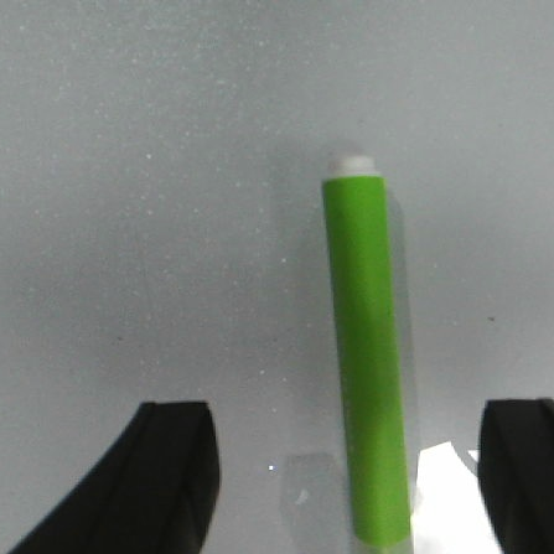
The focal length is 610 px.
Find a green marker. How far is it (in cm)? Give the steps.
Location: (355, 195)
Opposite edges: (341, 378), (399, 372)
Size in pixels = √((399 − 341)² + (378 − 372)²) = 58 px
True size ≈ 1.5 cm
Distance = focal length × true size / size in pixels = 610 × 1.5 / 58 = 15.8 cm
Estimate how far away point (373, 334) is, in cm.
15.2
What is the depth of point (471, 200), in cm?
16.1
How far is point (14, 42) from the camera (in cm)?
16.5
